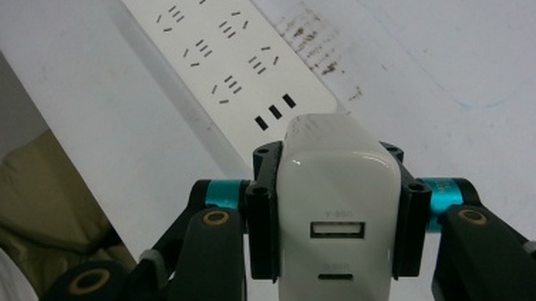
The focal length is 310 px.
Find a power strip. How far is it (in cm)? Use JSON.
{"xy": [256, 88], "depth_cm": 24.7}
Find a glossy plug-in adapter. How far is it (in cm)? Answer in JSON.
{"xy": [337, 181], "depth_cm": 7.3}
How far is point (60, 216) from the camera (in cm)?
42.9
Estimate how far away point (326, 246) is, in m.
0.078
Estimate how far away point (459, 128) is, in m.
0.255
